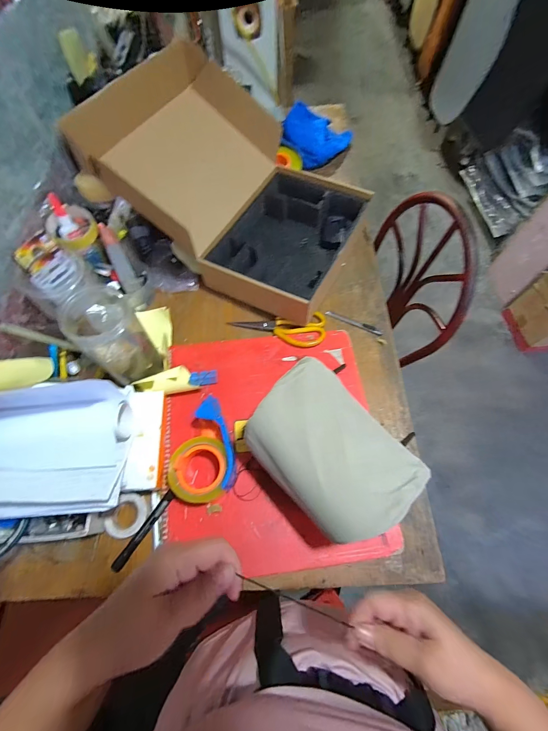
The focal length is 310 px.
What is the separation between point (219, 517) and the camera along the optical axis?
0.503 m

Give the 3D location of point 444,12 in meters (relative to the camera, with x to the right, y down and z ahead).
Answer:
(1.018, -2.105, 1.863)

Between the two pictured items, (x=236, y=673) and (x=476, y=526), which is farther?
(x=476, y=526)

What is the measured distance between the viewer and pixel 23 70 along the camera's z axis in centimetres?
57.7

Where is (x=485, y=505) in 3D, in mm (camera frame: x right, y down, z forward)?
(778, 512, 1148)

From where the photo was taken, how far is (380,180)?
5.917ft

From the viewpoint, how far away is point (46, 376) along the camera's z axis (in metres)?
0.494

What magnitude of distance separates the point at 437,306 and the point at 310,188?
40.44 inches

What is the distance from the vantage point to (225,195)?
2.243 feet

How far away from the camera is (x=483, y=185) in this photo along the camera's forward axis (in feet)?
5.498

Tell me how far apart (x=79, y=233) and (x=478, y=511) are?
1.482 m

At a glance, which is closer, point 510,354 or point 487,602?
point 487,602

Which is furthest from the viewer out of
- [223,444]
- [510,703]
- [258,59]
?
[258,59]

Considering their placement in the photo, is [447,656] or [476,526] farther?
[476,526]

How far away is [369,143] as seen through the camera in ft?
6.714

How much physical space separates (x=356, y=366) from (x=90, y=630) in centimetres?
54.0

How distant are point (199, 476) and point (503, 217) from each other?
191.0 cm

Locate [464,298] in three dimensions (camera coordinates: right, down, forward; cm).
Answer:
(39.6, -14.0, 64.9)

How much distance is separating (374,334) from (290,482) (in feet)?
1.231

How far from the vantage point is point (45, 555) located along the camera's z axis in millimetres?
488

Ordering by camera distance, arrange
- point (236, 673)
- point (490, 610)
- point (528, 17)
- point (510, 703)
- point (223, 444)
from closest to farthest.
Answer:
point (510, 703)
point (236, 673)
point (223, 444)
point (490, 610)
point (528, 17)

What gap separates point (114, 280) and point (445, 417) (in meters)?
1.269

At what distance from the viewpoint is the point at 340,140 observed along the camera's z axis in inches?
34.86
